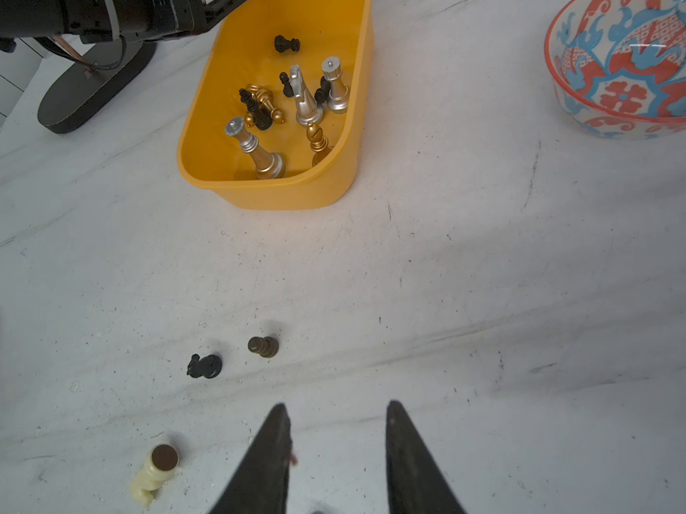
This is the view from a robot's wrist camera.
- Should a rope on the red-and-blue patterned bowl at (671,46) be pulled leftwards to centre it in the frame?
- yes
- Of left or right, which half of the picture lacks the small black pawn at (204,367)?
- right
